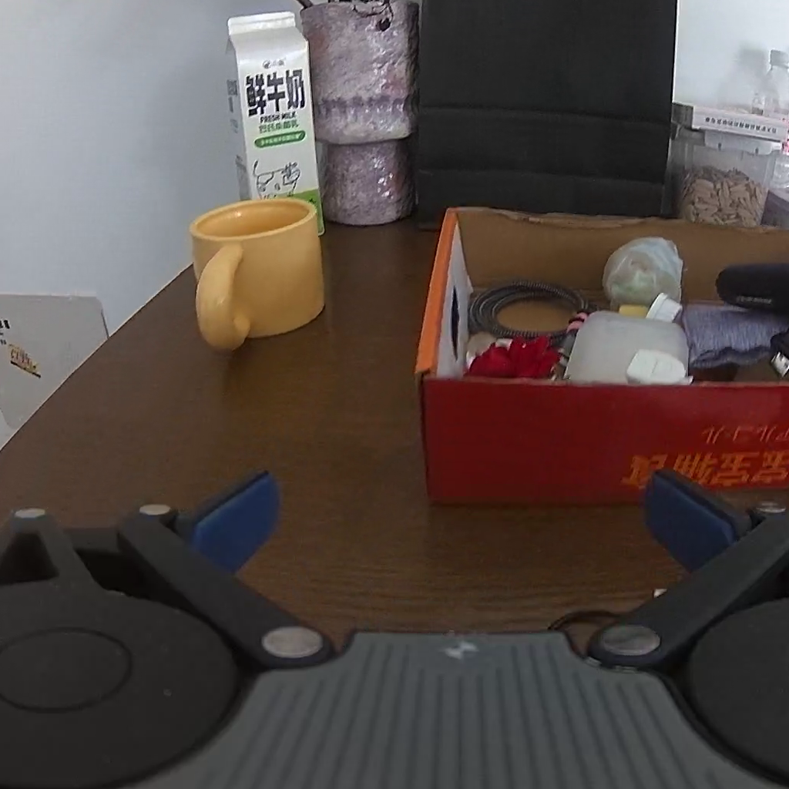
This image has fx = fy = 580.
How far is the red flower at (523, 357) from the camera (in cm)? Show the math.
Actual span ≈ 4.1 cm
Opposite edges: (473, 357), (560, 357)
Span in the image = 560 − 473 = 87 px
Depth = focal length × actual span ÷ span in the image = 580 × 4.1 ÷ 87 = 27.3 cm
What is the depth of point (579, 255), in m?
0.421
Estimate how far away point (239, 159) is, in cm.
52.5
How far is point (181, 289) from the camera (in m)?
0.458
